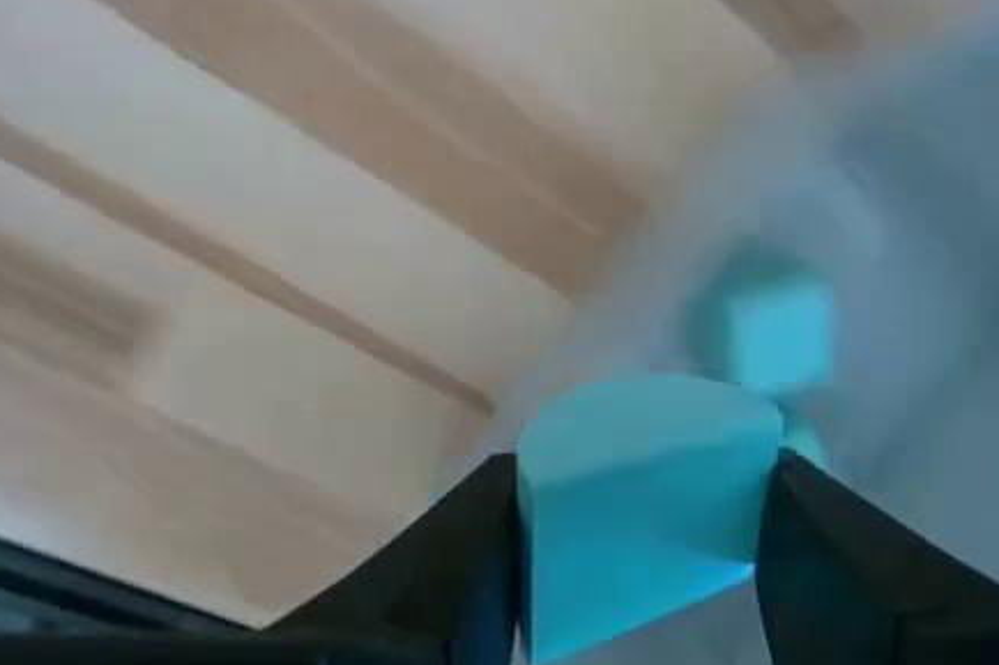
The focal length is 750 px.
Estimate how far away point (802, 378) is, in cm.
23.1
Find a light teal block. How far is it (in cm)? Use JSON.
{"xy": [647, 454], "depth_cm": 9.0}
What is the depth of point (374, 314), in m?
0.216
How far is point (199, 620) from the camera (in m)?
0.237
